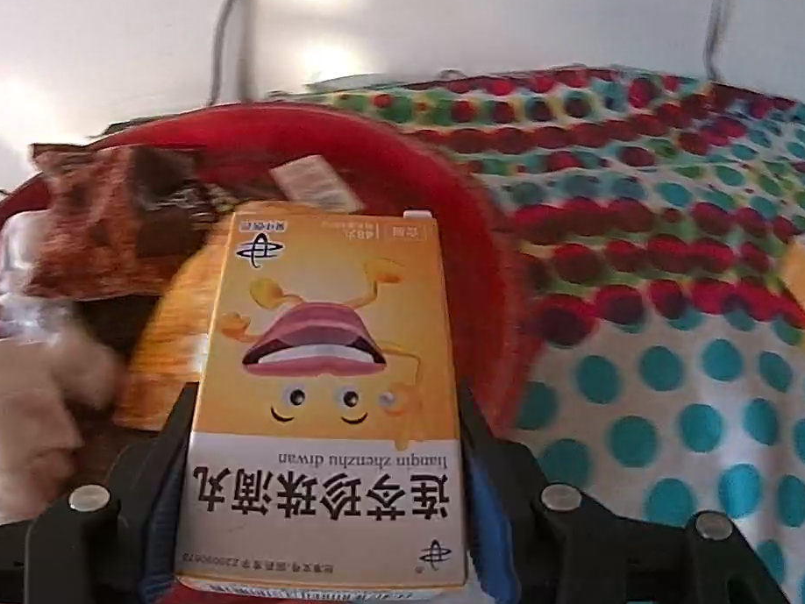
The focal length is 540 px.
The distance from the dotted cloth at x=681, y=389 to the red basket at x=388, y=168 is 201mm.
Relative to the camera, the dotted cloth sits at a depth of 194mm.
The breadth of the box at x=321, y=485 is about 49mm.
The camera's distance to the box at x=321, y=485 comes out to 86mm.
